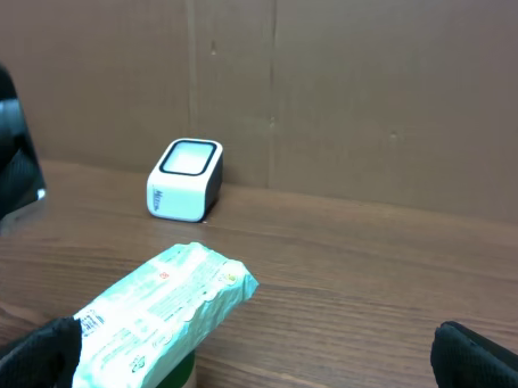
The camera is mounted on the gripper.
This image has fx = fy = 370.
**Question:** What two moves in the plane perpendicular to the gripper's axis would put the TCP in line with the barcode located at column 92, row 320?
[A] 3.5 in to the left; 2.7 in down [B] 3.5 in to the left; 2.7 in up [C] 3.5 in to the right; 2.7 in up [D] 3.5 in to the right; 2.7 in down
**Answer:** A

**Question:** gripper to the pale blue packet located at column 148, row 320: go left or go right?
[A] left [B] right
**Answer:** A

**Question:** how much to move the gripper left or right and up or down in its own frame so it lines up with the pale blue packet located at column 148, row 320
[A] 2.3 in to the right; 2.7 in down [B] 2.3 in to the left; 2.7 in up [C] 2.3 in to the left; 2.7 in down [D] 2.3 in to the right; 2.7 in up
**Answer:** C

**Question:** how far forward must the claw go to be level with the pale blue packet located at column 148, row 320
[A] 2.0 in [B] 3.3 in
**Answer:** B

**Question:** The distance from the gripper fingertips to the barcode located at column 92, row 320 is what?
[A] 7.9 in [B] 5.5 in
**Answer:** B

